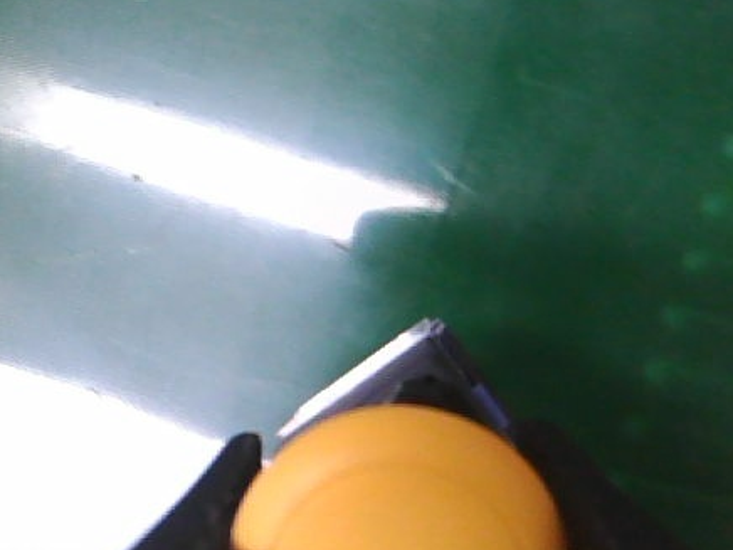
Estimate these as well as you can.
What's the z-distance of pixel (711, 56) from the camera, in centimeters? approx. 19.3 centimeters
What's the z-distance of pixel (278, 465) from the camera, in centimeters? approx. 9.3 centimeters
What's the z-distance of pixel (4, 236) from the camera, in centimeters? approx. 20.9 centimeters
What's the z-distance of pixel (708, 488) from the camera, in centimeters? approx. 20.0 centimeters
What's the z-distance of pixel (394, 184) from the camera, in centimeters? approx. 20.1 centimeters
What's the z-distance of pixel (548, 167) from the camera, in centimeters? approx. 19.8 centimeters
